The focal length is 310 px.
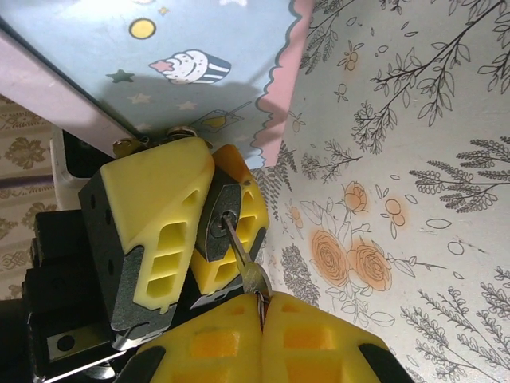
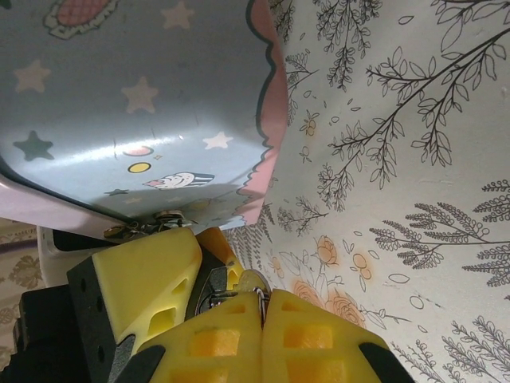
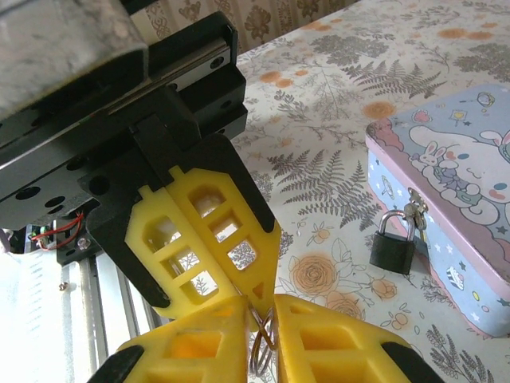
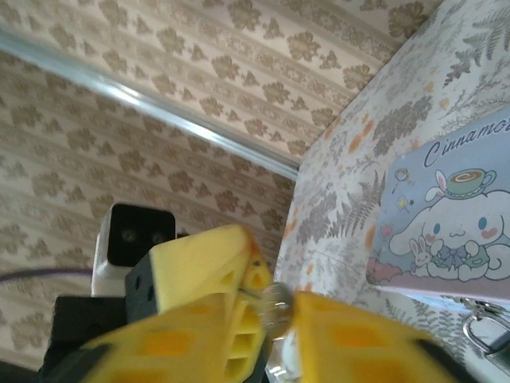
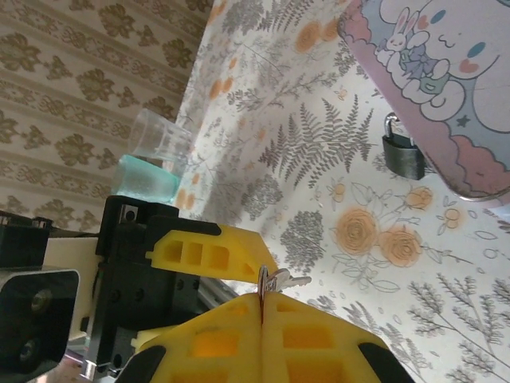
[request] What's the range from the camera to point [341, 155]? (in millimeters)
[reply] Around 294 millimeters
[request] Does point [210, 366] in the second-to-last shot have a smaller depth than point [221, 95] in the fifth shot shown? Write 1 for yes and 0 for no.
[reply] 1
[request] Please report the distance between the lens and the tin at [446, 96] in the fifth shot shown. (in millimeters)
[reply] Around 156 millimeters
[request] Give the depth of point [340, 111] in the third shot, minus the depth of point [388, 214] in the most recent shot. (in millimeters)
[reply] 186 millimeters
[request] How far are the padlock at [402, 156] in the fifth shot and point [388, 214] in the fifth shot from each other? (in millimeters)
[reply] Around 49 millimeters
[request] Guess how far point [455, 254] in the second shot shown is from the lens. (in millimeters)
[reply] Around 107 millimeters
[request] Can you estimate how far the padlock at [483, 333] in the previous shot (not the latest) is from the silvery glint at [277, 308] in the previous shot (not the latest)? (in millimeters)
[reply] Around 229 millimeters
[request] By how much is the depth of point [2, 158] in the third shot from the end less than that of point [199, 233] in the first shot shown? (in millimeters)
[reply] 30 millimeters
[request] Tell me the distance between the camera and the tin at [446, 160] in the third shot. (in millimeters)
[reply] Around 230 millimeters
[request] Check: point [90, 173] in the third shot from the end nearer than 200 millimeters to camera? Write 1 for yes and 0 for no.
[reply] 1
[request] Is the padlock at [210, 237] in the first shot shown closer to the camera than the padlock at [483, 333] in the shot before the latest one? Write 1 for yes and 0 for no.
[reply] 1
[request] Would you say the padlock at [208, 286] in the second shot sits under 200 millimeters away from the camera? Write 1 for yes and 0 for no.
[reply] 1
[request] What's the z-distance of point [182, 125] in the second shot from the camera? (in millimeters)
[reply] Around 55 millimeters
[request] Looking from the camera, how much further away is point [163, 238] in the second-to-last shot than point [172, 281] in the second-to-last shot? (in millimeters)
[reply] Around 89 millimeters
